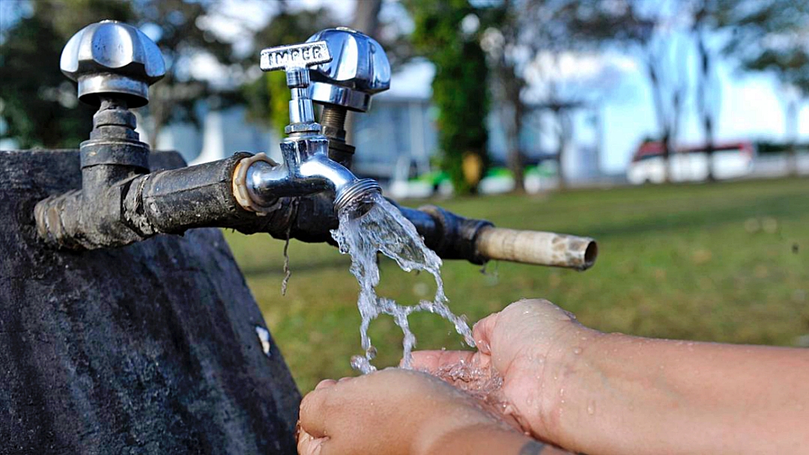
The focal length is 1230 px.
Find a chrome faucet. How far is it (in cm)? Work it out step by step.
Position in the image: (299, 142)
Edge pixels: (297, 46), (300, 195)
Apparent size = sqrt((300 - 297)**2 + (195 - 46)**2) = 149 px
Physical size ~ 9.6 cm
Distance = focal length * physical size / apparent size = 1230 * 9.6 / 149 = 79.2 cm
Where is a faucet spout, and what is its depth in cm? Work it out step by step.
Position in the image: (304, 174)
Edge pixels: (246, 173), (378, 185)
Apparent size = sqrt((378 - 246)**2 + (185 - 173)**2) = 133 px
Physical size ~ 8.4 cm
Distance = focal length * physical size / apparent size = 1230 * 8.4 / 133 = 77.7 cm
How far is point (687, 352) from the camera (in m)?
0.73
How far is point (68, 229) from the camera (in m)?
0.88
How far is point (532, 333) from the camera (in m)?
0.79
